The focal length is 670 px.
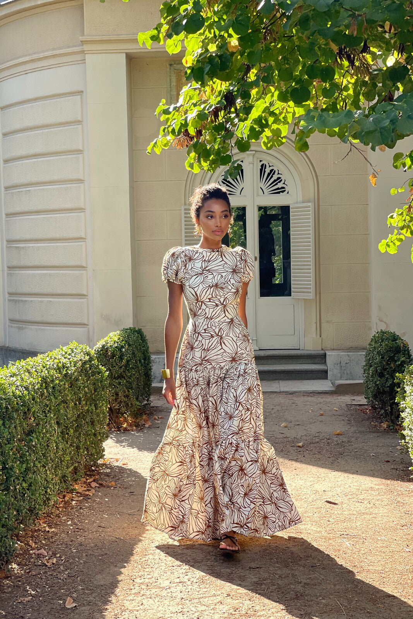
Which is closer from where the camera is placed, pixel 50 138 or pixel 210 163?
pixel 210 163

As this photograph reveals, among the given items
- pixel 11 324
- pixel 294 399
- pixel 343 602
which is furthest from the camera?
pixel 11 324

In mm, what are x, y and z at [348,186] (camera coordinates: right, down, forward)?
(2131, -1839, 10008)

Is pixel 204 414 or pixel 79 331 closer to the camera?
pixel 204 414

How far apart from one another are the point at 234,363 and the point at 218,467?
0.60m

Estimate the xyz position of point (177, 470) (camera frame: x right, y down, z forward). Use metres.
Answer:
(-0.17, 0.95, 3.96)

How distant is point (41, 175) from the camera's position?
1043 centimetres

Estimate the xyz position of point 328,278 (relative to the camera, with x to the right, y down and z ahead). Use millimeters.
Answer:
(1841, -465, 10102)

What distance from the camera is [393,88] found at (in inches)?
111

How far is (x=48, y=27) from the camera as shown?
10164mm

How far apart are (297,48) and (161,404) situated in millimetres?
6455

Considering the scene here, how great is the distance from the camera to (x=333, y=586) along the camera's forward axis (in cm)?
338

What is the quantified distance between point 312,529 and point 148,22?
7.95m

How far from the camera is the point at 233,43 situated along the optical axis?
3.61m

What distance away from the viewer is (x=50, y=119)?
1023 centimetres

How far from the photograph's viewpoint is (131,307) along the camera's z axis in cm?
991

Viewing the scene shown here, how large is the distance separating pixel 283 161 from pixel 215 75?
7.36 meters

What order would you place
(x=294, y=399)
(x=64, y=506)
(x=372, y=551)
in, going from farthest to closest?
(x=294, y=399) > (x=64, y=506) > (x=372, y=551)

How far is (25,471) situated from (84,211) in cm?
683

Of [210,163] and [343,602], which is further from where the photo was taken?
[210,163]

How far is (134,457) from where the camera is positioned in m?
6.13

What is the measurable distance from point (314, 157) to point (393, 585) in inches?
301

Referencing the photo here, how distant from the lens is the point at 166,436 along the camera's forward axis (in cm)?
400
